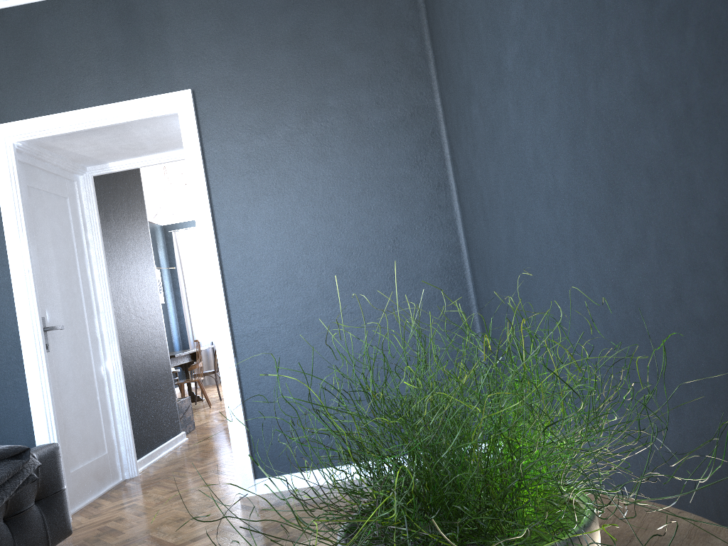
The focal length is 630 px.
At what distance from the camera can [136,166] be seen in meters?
4.52

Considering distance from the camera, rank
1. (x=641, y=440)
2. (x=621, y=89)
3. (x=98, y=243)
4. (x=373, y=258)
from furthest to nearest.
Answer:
(x=98, y=243) → (x=373, y=258) → (x=641, y=440) → (x=621, y=89)

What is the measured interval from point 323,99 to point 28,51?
5.62 feet

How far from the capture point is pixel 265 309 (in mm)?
3496

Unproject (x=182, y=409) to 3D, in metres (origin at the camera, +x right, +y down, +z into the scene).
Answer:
(-1.71, 1.20, 5.94)

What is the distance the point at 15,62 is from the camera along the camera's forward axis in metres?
3.60

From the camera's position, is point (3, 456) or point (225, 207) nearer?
point (3, 456)

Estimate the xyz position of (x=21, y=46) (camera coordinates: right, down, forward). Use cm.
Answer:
(-196, -135, 360)

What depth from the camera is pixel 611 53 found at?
1.11m

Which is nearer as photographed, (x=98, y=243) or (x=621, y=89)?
(x=621, y=89)

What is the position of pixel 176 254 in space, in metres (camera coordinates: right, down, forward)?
(-3.31, -0.50, 11.13)

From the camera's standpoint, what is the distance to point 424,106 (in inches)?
137

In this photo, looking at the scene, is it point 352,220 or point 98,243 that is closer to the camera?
point 352,220

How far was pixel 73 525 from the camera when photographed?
3449 millimetres

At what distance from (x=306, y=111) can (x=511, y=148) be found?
179 cm

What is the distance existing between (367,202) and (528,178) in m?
1.71

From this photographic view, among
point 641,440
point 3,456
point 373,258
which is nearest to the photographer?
point 641,440

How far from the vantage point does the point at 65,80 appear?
3584 mm

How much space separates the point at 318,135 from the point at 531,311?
1858 mm

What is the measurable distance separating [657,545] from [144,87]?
3.55 m

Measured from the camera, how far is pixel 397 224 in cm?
348

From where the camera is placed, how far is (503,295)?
258 cm

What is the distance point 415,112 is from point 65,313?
2536mm
